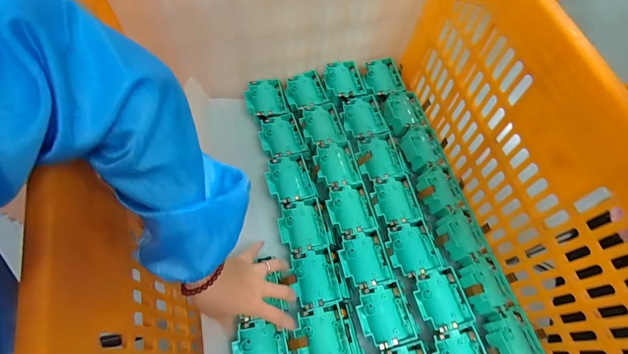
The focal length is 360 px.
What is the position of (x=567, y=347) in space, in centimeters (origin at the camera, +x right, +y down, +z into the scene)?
(29.5, 19.8, 41.5)

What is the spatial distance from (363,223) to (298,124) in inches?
7.74

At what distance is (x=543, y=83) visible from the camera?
36.4 cm

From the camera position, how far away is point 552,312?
0.423 m

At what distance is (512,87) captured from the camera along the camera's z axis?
404 mm

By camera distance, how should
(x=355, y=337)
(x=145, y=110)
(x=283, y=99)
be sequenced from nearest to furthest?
(x=145, y=110) < (x=355, y=337) < (x=283, y=99)

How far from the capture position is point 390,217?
0.520 m

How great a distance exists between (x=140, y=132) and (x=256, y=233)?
0.302 m

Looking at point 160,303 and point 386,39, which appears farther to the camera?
point 386,39

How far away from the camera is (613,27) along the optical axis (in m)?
1.514

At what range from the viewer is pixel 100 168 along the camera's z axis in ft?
0.903

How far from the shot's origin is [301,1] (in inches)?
19.34

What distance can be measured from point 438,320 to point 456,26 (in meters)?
0.390

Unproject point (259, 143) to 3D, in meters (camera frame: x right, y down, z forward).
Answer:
(-0.087, -0.053, 0.582)

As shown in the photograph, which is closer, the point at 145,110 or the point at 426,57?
the point at 145,110

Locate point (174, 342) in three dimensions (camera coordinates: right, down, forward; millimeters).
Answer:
(-155, 183, 405)

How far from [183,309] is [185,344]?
43mm

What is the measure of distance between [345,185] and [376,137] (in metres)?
0.102

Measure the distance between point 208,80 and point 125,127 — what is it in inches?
13.27

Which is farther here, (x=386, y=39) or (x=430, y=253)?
(x=386, y=39)

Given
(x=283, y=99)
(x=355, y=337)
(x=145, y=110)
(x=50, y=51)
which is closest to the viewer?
(x=50, y=51)

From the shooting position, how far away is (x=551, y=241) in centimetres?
40.3

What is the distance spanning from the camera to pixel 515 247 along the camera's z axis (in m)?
0.466
